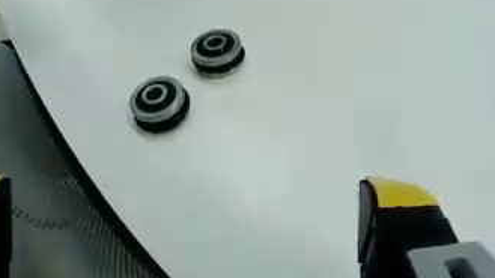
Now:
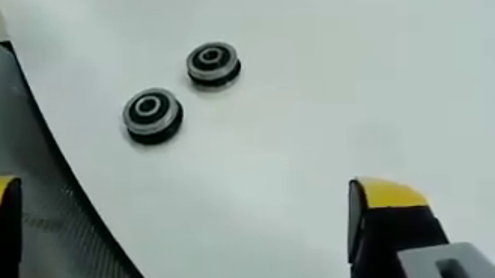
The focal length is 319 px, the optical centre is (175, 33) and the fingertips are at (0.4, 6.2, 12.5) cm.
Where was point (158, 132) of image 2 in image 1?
[164, 120]
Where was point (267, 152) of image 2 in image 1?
[273, 138]
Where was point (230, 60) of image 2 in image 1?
[234, 47]
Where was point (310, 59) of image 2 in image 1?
[311, 46]
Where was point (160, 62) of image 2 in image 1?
[163, 54]
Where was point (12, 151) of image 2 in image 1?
[16, 147]
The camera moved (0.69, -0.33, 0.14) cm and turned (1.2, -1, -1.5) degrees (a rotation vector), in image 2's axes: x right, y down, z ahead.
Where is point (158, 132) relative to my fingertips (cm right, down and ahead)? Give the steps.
In image 1: (164, 120)
Lens distortion: small
With the camera's turn undone = (164, 120) rotated by (-1.2, 1, 1.5) degrees = (167, 127)
Shift in x = 167 - 158 = 9 px, too small to triangulate
Depth by eye ≈ 21.2 cm
Right of the camera ≈ -1.2 cm
Down from the camera ≈ 6.8 cm
Offset = (right, down, depth) - fingertips = (-1.2, 6.8, 21.2) - (0.4, 6.2, 12.5) = (-1.6, 0.6, 8.7) cm
If I closed now, would that point be between the fingertips? no
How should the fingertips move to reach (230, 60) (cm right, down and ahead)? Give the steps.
In image 1: (234, 47)
Lens distortion: small
With the camera's turn undone = (234, 47) rotated by (-1.2, 1, 1.5) degrees = (239, 55)
Shift in x = 239 - 230 = 9 px, too small to triangulate
Depth by eye ≈ 24.7 cm
Right of the camera = (x - centre x) × depth / focal length = (230 - 175) × 24.7 / 319 = 4.3 cm
Down from the camera = (y - centre y) × depth / focal length = (60 - 33) × 24.7 / 319 = 2.1 cm
Offset = (right, down, depth) - fingertips = (4.3, 2.1, 24.7) - (0.4, 6.2, 12.5) = (3.9, -4.1, 12.2) cm
If I closed now, would that point be between the fingertips? no
